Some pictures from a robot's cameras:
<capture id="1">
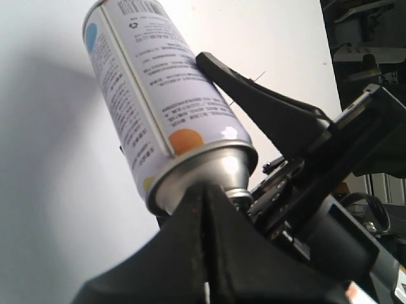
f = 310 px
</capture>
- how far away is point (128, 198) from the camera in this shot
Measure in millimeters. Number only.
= 256
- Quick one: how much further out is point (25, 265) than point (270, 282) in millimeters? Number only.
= 140
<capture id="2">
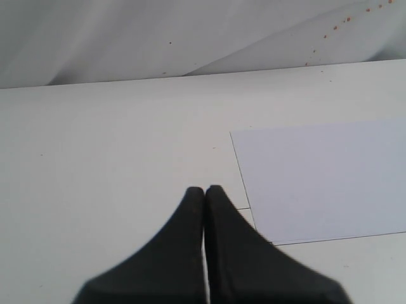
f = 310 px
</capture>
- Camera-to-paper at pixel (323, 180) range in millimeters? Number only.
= 395
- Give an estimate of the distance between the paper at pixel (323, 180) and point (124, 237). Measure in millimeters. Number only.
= 249
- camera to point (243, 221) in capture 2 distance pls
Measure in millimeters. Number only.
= 90
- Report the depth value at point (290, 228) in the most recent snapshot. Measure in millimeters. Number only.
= 338
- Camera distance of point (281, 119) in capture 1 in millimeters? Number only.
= 145
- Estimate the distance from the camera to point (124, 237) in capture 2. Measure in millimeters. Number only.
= 338
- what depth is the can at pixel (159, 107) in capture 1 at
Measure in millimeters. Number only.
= 135
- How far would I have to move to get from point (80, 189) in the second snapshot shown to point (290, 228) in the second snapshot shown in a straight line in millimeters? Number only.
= 261
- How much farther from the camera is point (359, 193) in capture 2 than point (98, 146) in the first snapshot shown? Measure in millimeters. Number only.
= 139
